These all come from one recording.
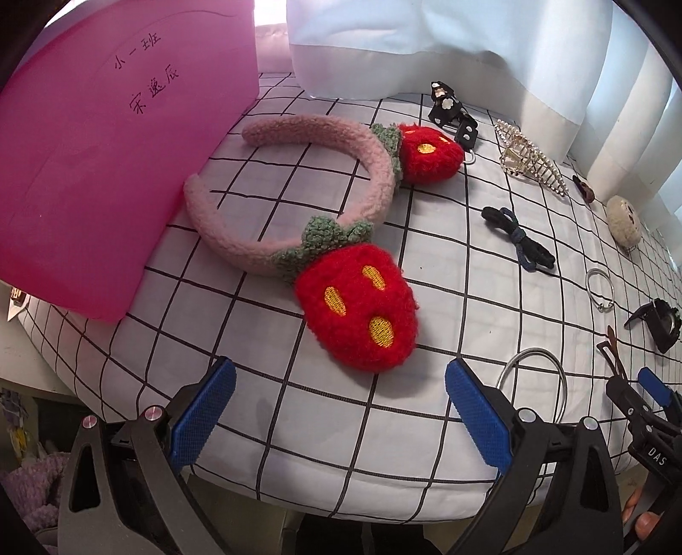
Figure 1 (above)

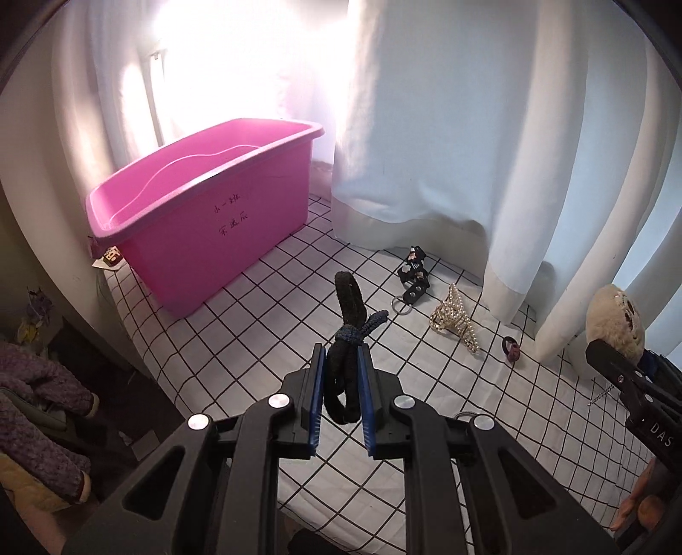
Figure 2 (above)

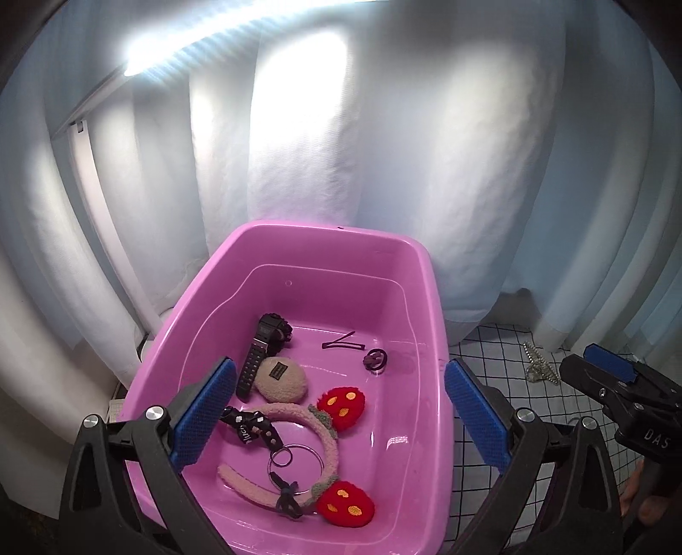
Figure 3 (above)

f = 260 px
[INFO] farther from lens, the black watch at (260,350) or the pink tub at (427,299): The black watch.
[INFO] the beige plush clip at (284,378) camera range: 12.7 inches.
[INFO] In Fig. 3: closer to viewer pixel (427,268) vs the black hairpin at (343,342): Pixel (427,268).
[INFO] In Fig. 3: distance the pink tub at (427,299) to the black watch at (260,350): 9.0 inches.
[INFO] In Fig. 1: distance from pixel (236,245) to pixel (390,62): 9.7 inches.
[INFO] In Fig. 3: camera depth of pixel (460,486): 9.6 inches.
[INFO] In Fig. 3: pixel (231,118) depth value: 10.2 inches.
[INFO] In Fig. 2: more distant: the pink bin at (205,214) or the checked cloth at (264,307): The checked cloth.
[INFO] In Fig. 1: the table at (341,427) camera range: 4.9 inches.
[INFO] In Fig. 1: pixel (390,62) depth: 7.8 inches.
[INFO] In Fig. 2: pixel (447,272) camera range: 16.3 inches.
